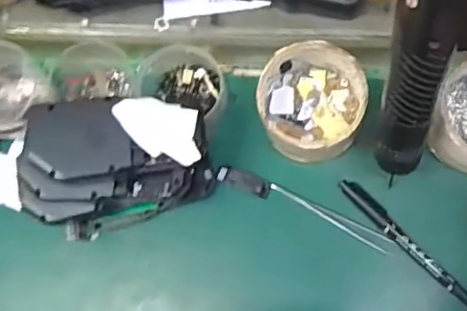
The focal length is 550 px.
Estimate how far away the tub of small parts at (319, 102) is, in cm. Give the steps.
Endpoints: (311, 40), (311, 163)
Actual size ≈ 9.6 cm
Apparent size = 163 − 40 = 123 px
Depth = focal length × actual size ÷ apparent size = 550 × 9.6 ÷ 123 = 42.9 cm
